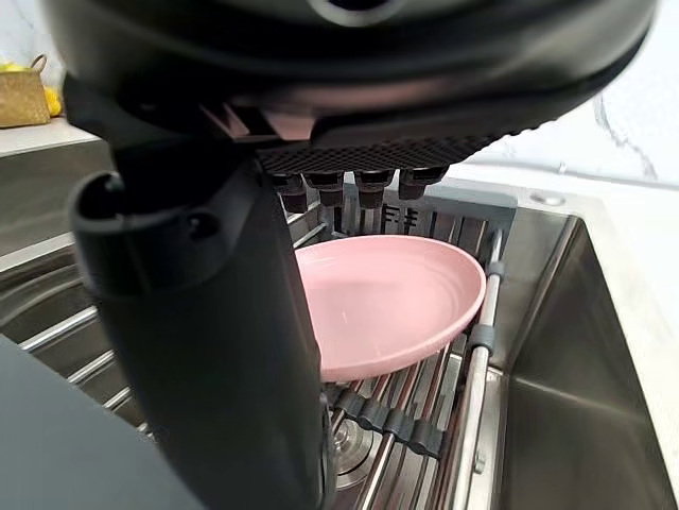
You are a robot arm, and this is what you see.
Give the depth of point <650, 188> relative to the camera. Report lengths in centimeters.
Point <650, 188> sits about 37.6 cm away.

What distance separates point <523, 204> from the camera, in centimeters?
I'd say 31.0 cm.

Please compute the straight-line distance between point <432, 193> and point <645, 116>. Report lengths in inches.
About 10.3 in, straight-line.

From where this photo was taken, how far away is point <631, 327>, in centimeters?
Its depth is about 16.1 cm.

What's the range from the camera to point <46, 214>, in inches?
Approximately 20.5 in.

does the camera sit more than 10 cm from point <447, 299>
Yep.

